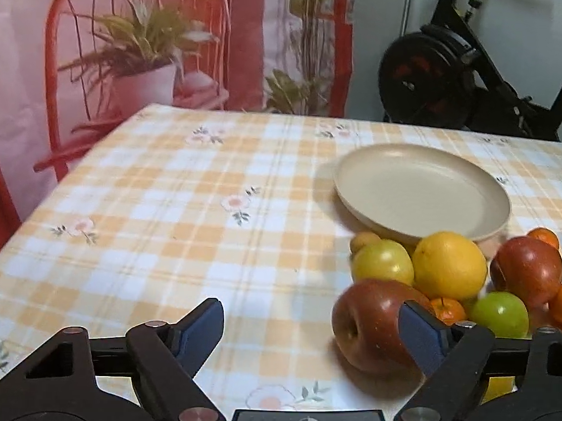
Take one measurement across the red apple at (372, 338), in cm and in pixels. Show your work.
Physical size ≈ 5.8 cm
Opposite edges: (362, 371), (391, 280)
Size in pixels = √((391 − 362)² + (371 − 280)²) = 96 px
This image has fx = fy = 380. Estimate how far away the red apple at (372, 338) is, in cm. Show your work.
Distance = focal length × physical size / size in pixels = 380 × 5.8 / 96 = 23.0 cm
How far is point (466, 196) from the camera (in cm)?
41.4
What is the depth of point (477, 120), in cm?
136.2
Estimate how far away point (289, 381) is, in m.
0.23
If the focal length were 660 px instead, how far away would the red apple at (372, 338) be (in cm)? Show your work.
Distance = focal length × physical size / size in pixels = 660 × 5.8 / 96 = 39.9 cm
